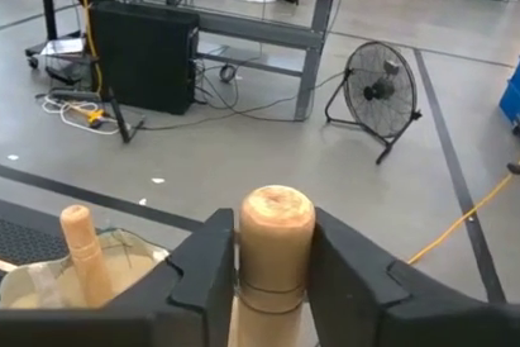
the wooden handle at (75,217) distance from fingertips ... 14.8 centimeters.
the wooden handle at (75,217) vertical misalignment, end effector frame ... 5.4 centimeters down.
